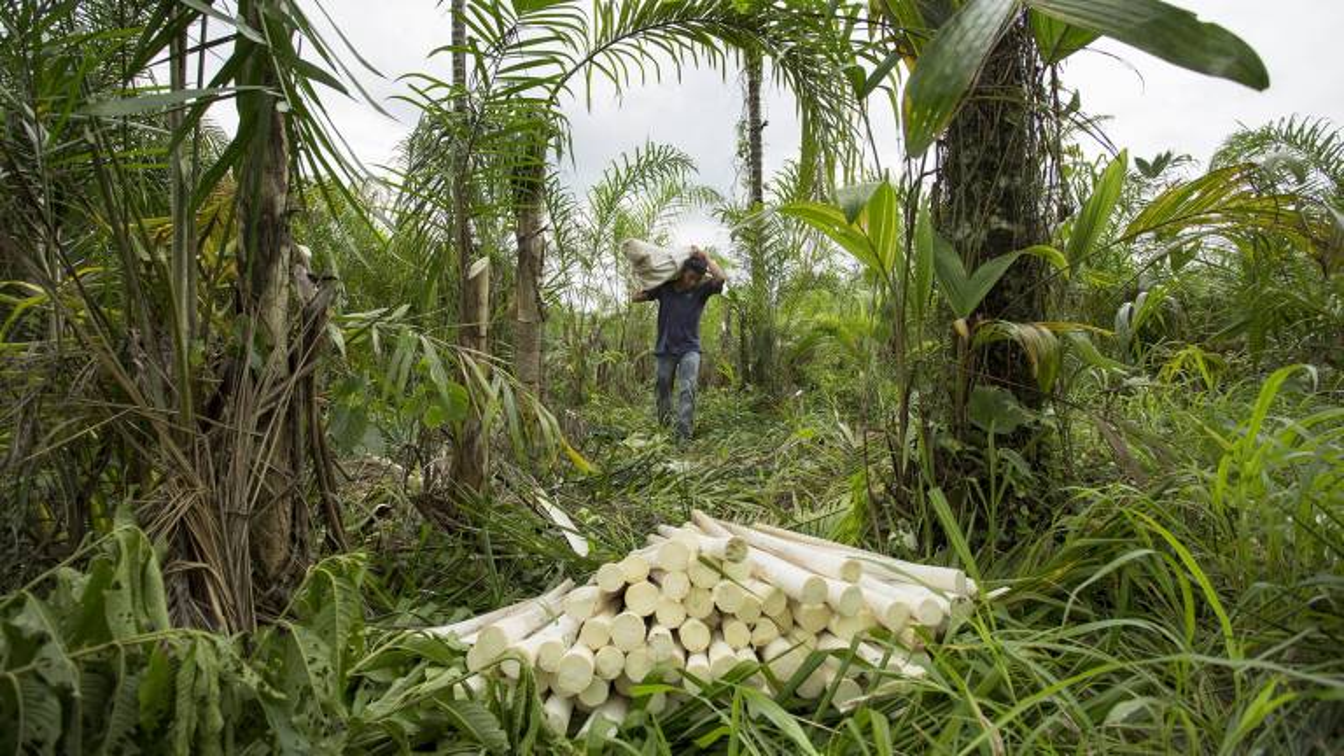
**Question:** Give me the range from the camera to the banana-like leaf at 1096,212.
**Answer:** 10.8 feet.

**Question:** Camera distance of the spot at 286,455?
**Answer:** 8.8 feet.

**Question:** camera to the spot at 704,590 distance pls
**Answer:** 9.1 feet.

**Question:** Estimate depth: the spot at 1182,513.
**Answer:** 9.8 feet.

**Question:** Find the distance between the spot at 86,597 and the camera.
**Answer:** 6.2 feet.

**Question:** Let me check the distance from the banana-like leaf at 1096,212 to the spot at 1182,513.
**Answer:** 3.4 feet.

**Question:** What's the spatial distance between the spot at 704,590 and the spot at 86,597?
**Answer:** 5.0 feet.

